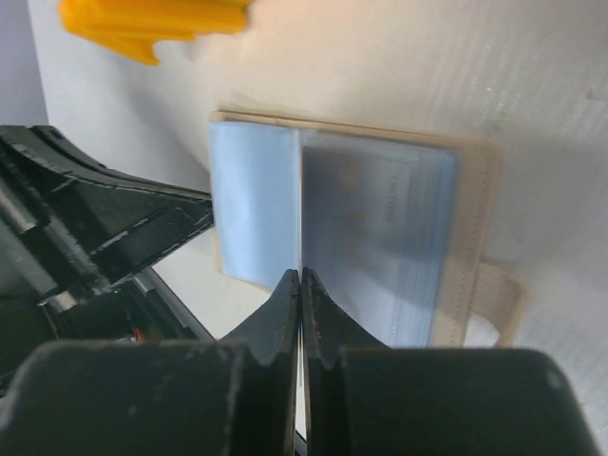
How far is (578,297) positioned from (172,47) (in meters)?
0.245

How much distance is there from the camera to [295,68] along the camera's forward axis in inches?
6.57

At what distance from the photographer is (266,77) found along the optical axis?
0.181 m

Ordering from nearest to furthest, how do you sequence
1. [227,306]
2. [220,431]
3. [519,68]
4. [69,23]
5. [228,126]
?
[220,431] < [519,68] < [69,23] < [228,126] < [227,306]

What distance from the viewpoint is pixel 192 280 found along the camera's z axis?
305 millimetres

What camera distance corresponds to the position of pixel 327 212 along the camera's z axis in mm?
171

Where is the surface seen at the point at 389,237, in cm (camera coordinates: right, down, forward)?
(3.5, 0.2, 15.3)

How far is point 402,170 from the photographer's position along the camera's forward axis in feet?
0.464

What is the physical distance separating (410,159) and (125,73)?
9.84 inches

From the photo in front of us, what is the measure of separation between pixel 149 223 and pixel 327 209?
108mm

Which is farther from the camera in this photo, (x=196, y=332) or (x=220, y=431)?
(x=196, y=332)

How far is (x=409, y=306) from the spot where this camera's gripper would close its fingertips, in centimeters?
4.7

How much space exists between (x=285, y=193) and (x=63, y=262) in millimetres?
125

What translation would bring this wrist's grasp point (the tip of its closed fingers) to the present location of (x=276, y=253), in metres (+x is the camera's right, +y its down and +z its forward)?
(-0.013, -0.007, 0.045)

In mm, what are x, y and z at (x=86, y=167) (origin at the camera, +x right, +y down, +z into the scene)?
(-125, -38, 211)

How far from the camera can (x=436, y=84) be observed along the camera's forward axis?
126 mm

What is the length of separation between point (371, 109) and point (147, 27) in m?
0.097

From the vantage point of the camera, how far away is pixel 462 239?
0.134m

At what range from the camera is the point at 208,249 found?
0.889 feet

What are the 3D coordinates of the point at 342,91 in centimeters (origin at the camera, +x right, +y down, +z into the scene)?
(1.5, -5.8, 15.3)

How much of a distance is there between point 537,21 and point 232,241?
0.165 m

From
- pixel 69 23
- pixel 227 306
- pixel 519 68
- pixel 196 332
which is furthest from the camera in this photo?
pixel 196 332

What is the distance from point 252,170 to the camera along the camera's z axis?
188 millimetres

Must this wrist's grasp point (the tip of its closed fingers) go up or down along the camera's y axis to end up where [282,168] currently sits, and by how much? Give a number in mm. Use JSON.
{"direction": "up", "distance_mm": 48}

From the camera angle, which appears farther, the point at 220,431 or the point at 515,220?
the point at 515,220

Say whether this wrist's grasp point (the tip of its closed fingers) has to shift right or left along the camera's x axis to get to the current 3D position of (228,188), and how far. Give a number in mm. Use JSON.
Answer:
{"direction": "left", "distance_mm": 40}

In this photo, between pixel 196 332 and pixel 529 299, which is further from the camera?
pixel 196 332
